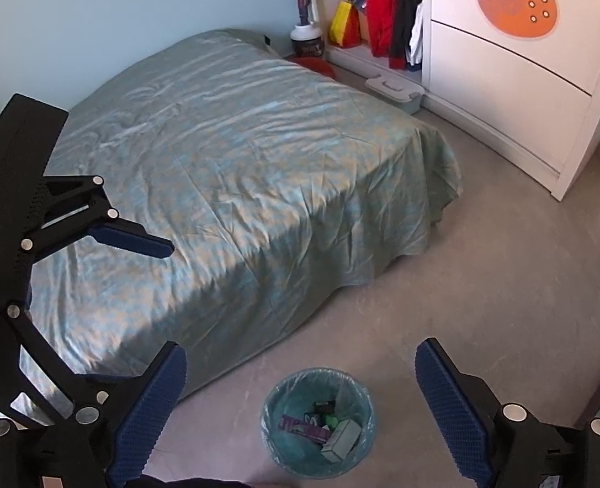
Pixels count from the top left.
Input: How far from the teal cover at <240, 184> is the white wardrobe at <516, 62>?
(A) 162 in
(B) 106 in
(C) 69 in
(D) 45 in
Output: D
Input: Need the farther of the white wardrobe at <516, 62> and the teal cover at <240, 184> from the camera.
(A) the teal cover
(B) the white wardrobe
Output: B
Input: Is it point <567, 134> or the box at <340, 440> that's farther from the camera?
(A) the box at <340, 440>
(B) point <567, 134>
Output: B
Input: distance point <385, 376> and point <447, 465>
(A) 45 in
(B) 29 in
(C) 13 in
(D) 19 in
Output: C
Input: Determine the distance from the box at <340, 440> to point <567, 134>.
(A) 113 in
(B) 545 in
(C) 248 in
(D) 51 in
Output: D
